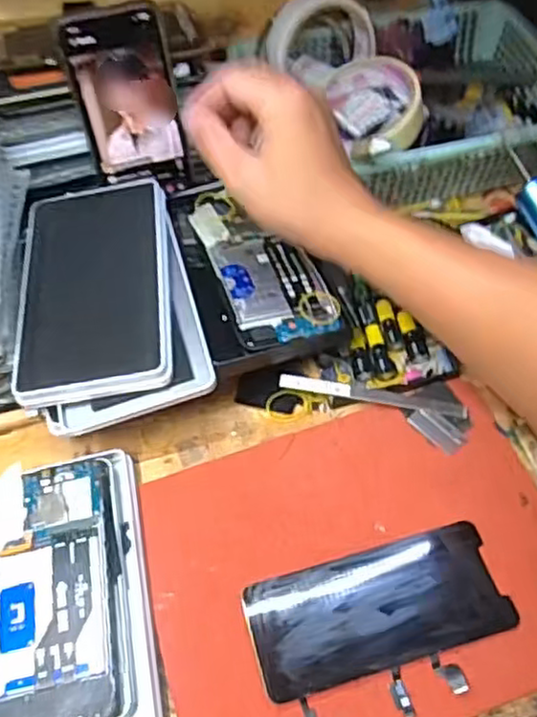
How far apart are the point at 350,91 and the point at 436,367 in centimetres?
24.7

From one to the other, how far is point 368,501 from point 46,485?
207 millimetres

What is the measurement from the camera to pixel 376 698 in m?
0.367

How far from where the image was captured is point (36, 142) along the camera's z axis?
55.4cm

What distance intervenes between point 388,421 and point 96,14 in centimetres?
34.5

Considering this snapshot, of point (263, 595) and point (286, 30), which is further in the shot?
point (286, 30)

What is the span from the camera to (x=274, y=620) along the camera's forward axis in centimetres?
39.6

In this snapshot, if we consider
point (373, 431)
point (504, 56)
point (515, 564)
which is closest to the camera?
point (515, 564)

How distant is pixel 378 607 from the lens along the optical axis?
0.398 meters

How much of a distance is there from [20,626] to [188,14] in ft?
1.527

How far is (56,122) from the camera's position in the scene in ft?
1.830

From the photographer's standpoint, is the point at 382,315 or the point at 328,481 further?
the point at 382,315

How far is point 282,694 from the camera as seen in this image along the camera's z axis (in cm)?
37.0

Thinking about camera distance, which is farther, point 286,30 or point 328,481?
point 286,30

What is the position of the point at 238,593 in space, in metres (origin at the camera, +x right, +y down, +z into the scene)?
(-0.017, 0.141, 0.405)

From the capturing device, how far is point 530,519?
42.4 cm

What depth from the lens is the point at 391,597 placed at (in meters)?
0.401

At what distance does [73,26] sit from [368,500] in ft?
1.245

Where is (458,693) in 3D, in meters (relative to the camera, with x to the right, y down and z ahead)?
(0.104, 0.183, 0.363)

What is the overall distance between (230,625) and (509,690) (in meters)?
0.161

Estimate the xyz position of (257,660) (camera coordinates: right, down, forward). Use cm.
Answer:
(-0.6, 17.2, 38.3)

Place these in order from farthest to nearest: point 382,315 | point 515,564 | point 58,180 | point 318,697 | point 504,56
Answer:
point 504,56 → point 58,180 → point 382,315 → point 515,564 → point 318,697

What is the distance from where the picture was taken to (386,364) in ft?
1.623
